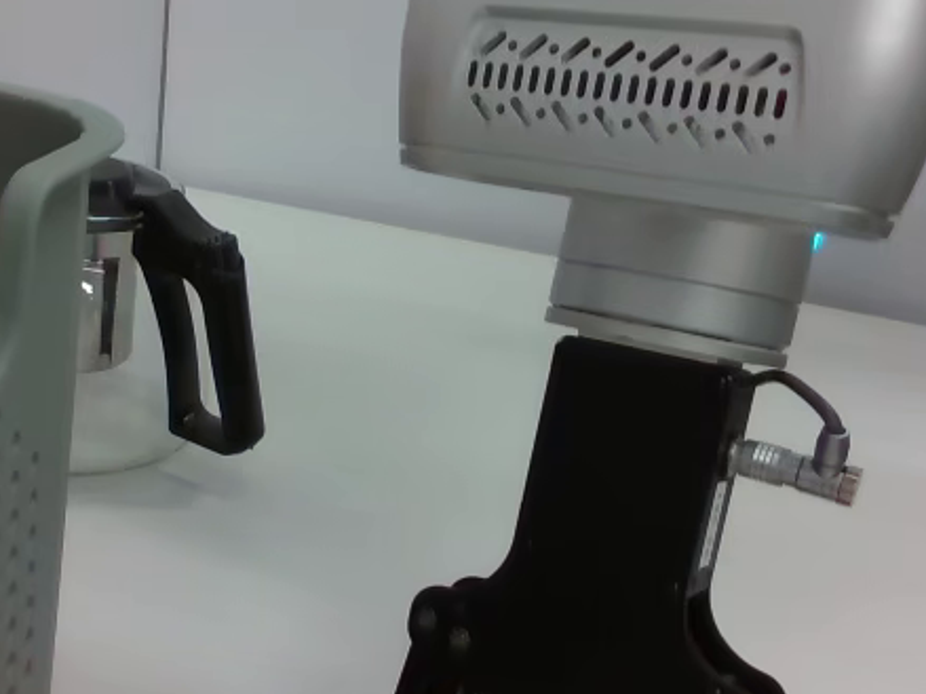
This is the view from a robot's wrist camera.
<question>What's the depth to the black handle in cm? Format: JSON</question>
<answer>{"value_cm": 50.0}</answer>
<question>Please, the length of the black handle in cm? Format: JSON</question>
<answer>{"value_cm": 10.9}</answer>
